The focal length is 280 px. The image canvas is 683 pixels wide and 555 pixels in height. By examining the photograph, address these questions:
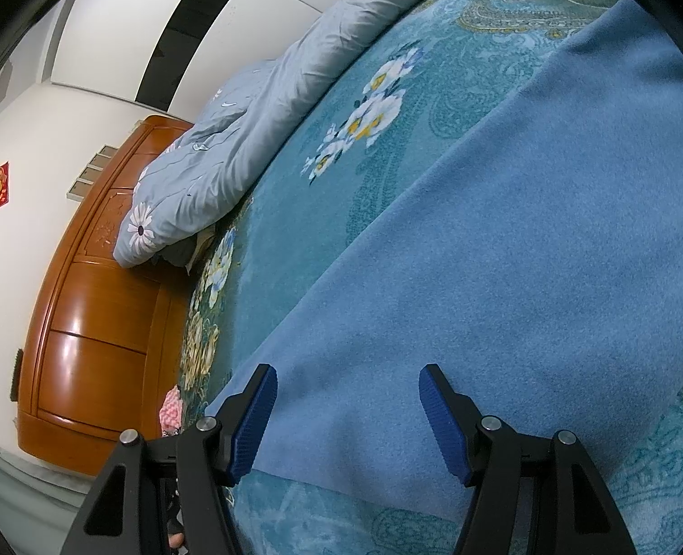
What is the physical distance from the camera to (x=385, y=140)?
0.234m

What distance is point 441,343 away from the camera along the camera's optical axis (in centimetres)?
12.3

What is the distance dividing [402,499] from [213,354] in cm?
45.9

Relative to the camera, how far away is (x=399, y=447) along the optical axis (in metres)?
0.121

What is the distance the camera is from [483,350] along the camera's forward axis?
104 mm

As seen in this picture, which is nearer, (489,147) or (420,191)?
(489,147)

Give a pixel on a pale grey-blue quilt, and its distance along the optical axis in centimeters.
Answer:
(239,136), 55.7 centimeters

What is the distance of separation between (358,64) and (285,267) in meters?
0.357

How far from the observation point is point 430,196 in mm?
149

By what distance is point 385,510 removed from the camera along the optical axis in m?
0.115

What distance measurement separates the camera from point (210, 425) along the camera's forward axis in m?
0.070

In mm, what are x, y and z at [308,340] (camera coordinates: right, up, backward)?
(-25, -47, -205)

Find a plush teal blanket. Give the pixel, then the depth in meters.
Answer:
(302, 176), 0.368 meters

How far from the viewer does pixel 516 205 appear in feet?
0.354

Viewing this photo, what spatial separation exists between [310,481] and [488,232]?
0.662 feet

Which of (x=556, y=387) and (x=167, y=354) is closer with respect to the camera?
(x=556, y=387)

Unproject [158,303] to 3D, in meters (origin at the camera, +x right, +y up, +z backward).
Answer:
(-0.612, -0.076, -0.780)

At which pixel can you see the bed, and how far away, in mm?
(329, 240), 256 mm

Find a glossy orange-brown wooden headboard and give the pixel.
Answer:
(89, 349)

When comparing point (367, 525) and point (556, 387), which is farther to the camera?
point (367, 525)

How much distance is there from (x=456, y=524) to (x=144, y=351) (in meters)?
0.904

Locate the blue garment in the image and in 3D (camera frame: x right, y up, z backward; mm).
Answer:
(506, 258), at (72, 10, -107)
